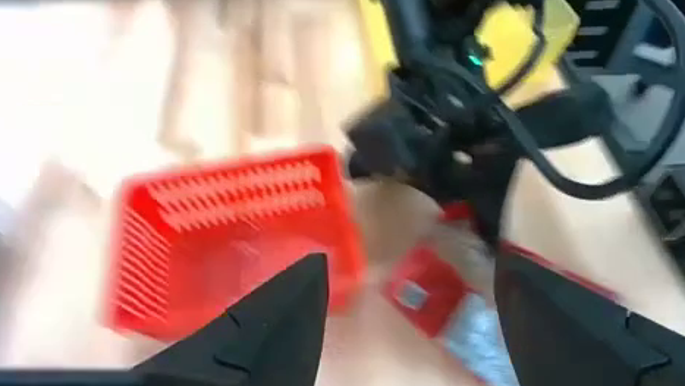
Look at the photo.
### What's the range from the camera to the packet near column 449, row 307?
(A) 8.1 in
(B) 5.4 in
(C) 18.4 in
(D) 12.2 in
D

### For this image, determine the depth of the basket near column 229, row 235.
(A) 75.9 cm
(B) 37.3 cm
B

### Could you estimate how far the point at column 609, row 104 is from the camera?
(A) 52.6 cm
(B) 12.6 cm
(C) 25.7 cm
C

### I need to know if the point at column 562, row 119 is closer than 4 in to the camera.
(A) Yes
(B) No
B

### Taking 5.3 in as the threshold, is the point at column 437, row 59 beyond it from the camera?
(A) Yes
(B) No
A

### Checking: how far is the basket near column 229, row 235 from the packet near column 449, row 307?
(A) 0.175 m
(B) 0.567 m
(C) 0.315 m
A

